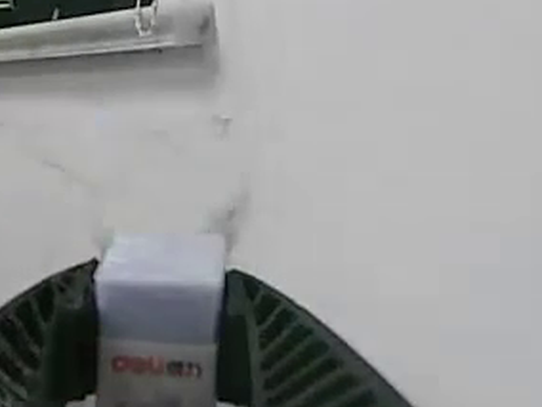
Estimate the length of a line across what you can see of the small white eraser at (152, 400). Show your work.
Real size ≈ 1.7 cm
Opposite edges: (96, 400), (216, 402)
Size in the image = √((216 − 96)² + (402 − 400)²) = 120 px
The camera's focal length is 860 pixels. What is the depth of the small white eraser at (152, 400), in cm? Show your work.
Depth = focal length × real size / size in the image = 860 × 1.7 / 120 = 12.2 cm
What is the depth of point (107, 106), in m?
0.741
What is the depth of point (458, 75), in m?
0.490
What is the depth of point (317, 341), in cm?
10.9
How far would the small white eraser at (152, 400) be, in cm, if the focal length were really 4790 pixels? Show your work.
Depth = focal length × real size / size in the image = 4790 × 1.7 / 120 = 67.9 cm
